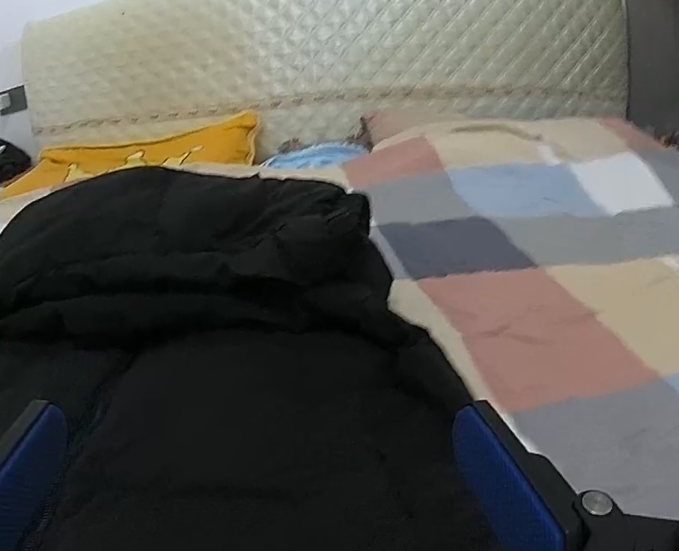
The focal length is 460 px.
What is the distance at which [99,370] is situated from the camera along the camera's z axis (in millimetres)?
344

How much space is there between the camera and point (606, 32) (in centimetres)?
100.1

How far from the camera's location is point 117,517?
0.707 ft

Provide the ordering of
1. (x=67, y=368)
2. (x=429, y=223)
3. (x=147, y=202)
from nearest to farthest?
1. (x=67, y=368)
2. (x=147, y=202)
3. (x=429, y=223)

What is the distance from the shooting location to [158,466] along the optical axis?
25.5 centimetres

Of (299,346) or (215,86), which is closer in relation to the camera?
(299,346)

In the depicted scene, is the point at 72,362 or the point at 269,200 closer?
the point at 72,362

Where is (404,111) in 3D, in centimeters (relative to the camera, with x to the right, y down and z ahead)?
(16.9, -39.7, 107.4)

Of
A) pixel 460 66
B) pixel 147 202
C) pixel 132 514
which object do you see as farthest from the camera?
pixel 460 66

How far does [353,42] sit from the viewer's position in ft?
3.44

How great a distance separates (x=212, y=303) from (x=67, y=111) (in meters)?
1.08

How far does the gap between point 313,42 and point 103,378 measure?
3.237 feet

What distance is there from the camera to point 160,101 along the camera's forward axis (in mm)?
1095

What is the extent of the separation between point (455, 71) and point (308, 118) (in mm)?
403

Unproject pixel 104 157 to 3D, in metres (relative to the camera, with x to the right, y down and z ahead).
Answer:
(-0.562, -0.292, 0.992)

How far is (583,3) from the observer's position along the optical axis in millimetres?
971

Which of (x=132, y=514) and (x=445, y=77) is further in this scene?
(x=445, y=77)

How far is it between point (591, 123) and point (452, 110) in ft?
1.20

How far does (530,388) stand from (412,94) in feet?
2.97

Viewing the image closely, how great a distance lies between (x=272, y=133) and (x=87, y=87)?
545 mm

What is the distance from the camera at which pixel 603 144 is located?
85.1 cm

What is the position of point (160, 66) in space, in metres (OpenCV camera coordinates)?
(-0.451, -0.553, 1.058)

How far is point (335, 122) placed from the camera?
1133 millimetres
